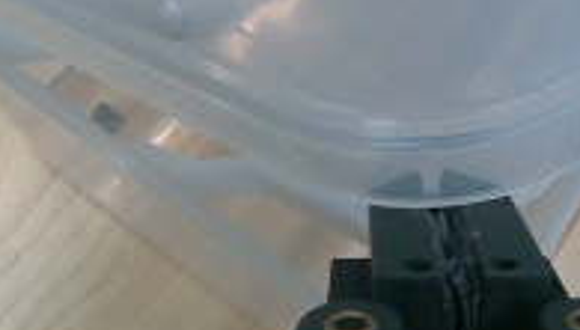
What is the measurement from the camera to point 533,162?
4.38 inches

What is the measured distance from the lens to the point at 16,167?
0.261 metres

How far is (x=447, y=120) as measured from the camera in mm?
102

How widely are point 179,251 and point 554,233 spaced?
0.150 m

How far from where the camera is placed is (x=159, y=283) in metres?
0.244

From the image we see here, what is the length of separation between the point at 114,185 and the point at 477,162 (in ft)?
0.584

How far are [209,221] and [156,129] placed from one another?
4.5 cm

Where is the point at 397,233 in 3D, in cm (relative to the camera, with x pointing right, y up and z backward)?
(1.7, -1.0, -9.7)

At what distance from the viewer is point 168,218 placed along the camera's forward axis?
0.253 m

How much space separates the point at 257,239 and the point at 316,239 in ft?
0.075

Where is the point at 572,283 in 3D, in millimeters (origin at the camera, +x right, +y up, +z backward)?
(116, -48, -248)

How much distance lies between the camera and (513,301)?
0.082 meters

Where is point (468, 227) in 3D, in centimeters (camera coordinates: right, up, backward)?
(2.8, -1.0, -9.7)

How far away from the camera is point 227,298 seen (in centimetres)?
24.2

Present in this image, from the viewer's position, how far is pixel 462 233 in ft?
0.318

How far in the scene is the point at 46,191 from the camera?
25.7 centimetres

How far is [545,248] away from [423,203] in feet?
0.544

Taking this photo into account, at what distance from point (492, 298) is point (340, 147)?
35mm
